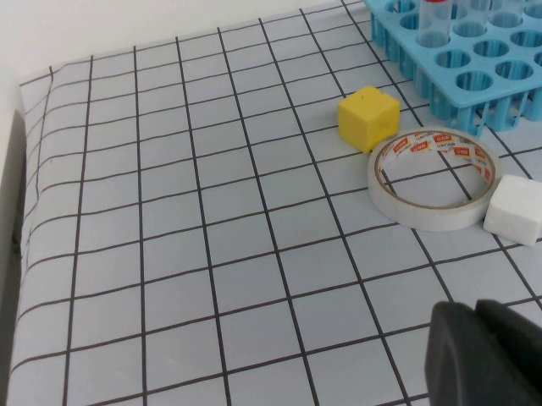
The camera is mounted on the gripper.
Prompt: For a person standing where the camera is and facing the same way, which hand, right or left, is farther from the test tube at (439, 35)?
Response: left

Prompt: Which side of centre would the test tube appear on in a copy of this photo wrongly mirrored left-to-right twice, left or right?
Response: right

Prompt: In a coordinate system for this image where y increases upward, would the test tube get a higher y value than the yellow cube at (367, 114)?
Response: yes

